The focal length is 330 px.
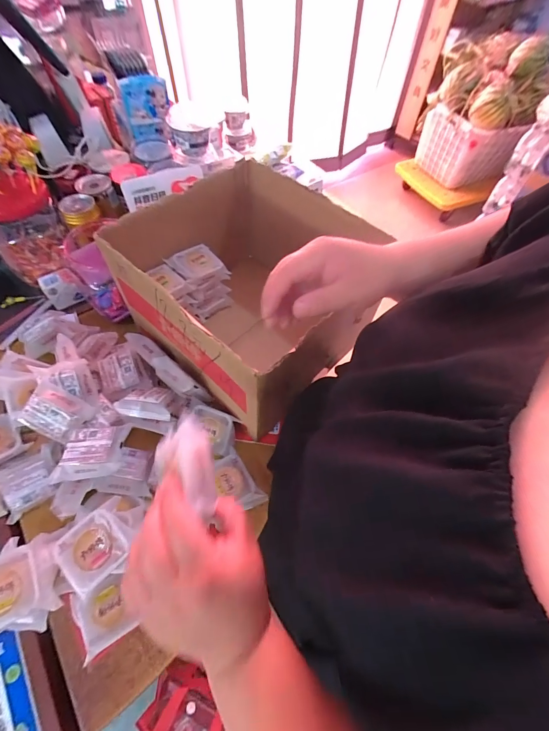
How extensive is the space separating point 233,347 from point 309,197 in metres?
0.297

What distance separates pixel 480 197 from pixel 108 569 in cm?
290.8

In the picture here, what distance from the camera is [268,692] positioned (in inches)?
9.10

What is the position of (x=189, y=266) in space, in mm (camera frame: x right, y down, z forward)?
(-147, -170, 564)

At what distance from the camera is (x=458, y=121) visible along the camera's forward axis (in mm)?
2060

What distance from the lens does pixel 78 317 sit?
0.659 meters

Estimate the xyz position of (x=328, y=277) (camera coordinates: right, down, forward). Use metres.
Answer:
(0.049, -0.080, 0.297)

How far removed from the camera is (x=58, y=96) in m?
0.752

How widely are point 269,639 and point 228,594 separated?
56mm

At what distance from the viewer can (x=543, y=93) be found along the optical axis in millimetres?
1916

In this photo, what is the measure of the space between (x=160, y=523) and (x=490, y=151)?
9.126ft

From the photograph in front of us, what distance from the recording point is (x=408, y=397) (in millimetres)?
210

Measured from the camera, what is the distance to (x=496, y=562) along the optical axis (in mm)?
130

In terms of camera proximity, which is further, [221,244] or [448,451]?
[221,244]

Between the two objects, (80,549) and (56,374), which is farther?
(56,374)

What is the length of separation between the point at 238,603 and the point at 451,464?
182 millimetres

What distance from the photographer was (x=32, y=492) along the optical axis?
1.481ft

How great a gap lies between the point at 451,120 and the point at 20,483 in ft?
9.305

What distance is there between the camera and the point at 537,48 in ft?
5.917

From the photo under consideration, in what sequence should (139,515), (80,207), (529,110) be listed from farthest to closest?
(529,110), (80,207), (139,515)

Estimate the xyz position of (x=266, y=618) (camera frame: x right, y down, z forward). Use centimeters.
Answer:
(-0.6, 19.6, 25.3)

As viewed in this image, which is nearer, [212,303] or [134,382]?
[134,382]

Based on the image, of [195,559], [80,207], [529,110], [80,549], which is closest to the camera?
[195,559]
